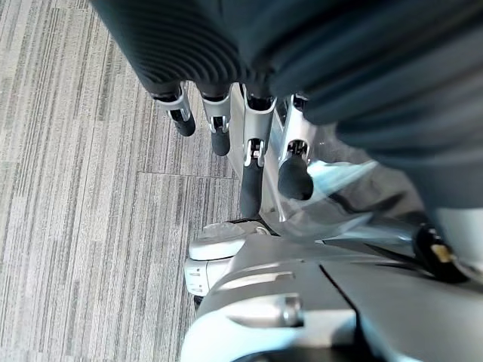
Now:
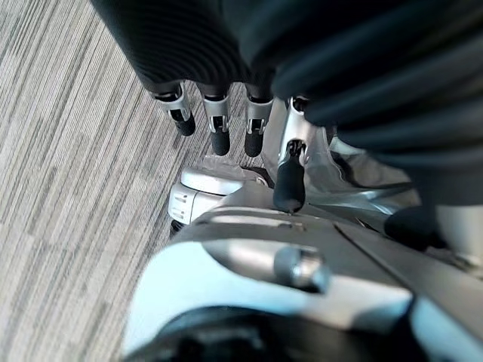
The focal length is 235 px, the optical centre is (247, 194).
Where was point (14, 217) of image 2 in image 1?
[51, 342]
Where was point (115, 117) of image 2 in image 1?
[118, 216]
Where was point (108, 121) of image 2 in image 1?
[114, 222]
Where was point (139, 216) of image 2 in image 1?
[164, 300]
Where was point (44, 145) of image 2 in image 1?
[63, 263]
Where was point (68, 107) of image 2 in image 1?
[76, 223]
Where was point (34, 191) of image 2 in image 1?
[63, 310]
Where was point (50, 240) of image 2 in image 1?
[88, 354]
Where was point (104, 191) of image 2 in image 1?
[126, 287]
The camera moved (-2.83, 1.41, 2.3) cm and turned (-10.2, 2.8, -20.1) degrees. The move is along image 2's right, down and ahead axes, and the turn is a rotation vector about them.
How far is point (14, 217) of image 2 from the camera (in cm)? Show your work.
Same point in image 1: (51, 342)
Lens distortion: small
Without the rotation = (51, 342) rotated by (10.2, -2.8, 20.1) degrees = (13, 221)
Disparity in y = 221 - 217 = 4 px, too small to triangulate
Depth ≈ 59.0 cm
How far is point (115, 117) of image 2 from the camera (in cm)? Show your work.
Same point in image 1: (118, 216)
Lens distortion: small
Without the rotation = (118, 216) rotated by (10.2, -2.8, 20.1) degrees = (108, 125)
Disparity in y = 125 - 117 = 8 px, too small to triangulate
Depth ≈ 57.3 cm
